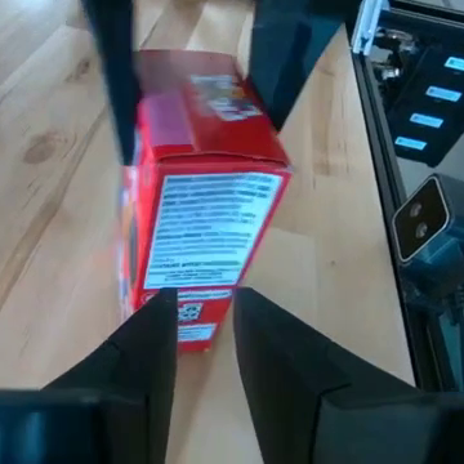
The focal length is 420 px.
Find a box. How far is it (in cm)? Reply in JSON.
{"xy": [205, 178], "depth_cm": 12.0}
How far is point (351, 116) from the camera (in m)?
0.386
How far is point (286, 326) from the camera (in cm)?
8.2
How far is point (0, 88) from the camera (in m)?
0.343
